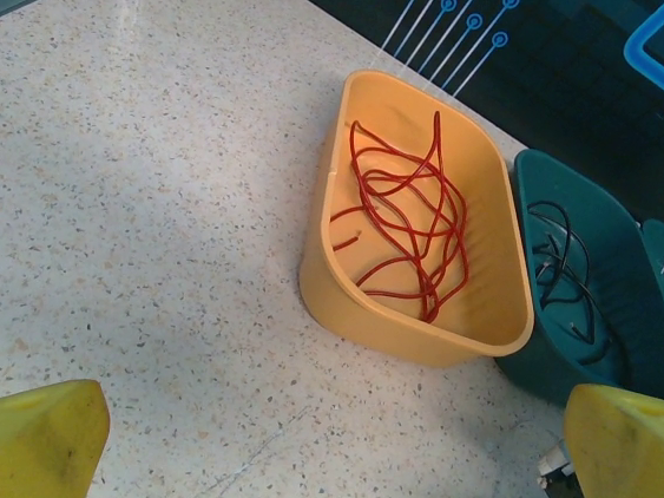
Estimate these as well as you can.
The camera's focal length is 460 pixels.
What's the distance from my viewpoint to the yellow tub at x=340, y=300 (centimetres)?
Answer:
About 26.9 cm
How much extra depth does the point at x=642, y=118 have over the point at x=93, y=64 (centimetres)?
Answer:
About 20.4 cm
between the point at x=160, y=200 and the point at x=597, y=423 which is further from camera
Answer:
The point at x=160, y=200
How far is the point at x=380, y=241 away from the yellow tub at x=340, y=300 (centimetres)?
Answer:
About 11.6 cm
